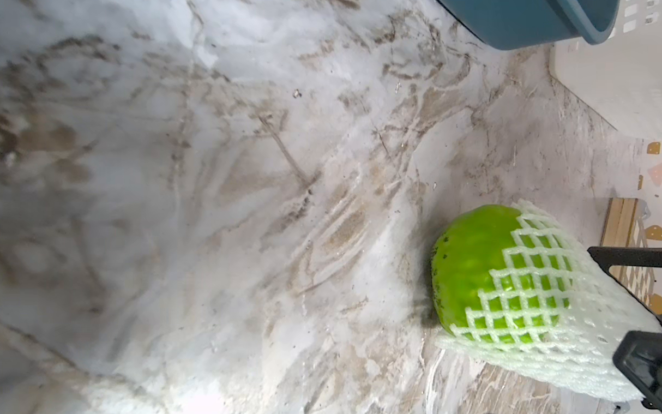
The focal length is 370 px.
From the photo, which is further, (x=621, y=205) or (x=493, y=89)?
(x=621, y=205)

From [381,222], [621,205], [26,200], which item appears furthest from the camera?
[621,205]

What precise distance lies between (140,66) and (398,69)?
120 millimetres

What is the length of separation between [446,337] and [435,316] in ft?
0.05

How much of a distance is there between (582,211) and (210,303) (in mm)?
423

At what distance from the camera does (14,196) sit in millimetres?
102

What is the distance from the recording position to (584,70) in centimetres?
28.9

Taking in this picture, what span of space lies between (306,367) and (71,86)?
0.410 feet

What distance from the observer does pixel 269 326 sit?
148mm

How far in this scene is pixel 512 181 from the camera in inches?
11.04

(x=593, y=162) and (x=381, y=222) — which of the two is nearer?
(x=381, y=222)

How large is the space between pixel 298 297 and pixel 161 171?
7.0cm

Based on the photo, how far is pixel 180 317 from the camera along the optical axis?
127mm

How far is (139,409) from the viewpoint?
0.12 metres

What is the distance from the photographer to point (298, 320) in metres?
0.16

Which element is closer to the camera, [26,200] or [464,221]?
[26,200]

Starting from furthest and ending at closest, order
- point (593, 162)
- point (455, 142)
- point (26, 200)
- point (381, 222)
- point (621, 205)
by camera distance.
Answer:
point (621, 205) → point (593, 162) → point (455, 142) → point (381, 222) → point (26, 200)

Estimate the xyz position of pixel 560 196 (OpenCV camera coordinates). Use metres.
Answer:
(0.231, -0.010, 0.349)

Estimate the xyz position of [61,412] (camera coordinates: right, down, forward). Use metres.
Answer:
(-0.075, 0.055, 0.108)

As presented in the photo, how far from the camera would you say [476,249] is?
0.17m

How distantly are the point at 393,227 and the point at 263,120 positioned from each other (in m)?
0.09

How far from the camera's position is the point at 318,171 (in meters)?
0.16

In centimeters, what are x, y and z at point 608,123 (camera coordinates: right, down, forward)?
(35.6, -9.9, 44.5)
